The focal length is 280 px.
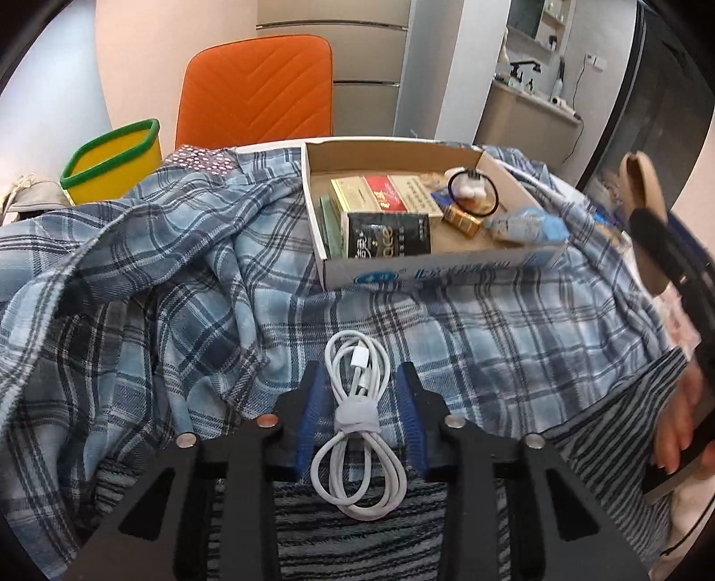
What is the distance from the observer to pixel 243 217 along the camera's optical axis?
0.215 metres

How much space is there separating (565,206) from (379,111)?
87.1cm

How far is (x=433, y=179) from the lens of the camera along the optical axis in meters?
0.278

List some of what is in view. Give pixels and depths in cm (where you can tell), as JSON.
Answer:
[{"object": "coiled white charging cable", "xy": [358, 429]}, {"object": "black hair tie", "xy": [473, 190]}, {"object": "grey striped cloth", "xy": [358, 536]}, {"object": "blue plaid shirt", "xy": [188, 268], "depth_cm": 17.3}, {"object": "open cardboard box", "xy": [429, 268], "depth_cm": 19.1}]

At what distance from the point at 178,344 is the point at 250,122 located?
0.527 meters

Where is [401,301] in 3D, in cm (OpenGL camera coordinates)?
(3.1, -0.2, -19.2)

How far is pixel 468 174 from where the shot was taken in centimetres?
24.6

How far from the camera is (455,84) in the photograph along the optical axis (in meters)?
0.869

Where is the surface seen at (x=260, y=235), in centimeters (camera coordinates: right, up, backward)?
(-8.7, 5.7, -23.4)

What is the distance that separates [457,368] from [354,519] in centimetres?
11.2

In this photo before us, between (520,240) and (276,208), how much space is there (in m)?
0.240

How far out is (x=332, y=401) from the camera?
0.494 feet

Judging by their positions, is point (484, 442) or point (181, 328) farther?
point (181, 328)

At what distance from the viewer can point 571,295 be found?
0.216 metres

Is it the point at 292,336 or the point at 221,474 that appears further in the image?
the point at 292,336

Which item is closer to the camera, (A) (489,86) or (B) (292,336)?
(B) (292,336)

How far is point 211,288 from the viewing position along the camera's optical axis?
181 millimetres

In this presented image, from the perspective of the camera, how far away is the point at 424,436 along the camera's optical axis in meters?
0.074
